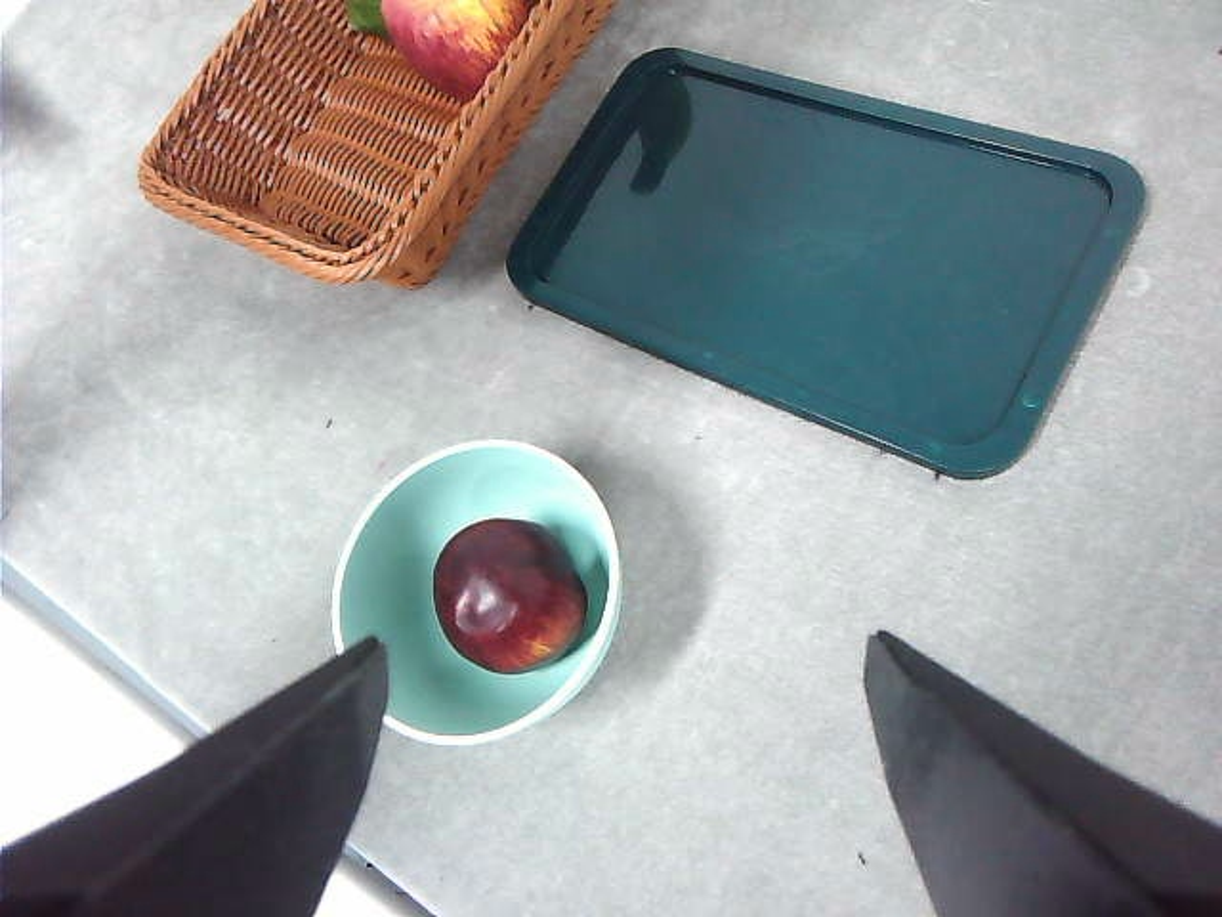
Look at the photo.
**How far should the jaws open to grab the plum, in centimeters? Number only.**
5.6

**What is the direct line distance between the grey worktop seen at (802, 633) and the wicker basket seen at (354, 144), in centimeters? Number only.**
37.8

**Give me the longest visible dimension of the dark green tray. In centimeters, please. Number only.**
27.2

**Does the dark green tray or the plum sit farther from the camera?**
dark green tray

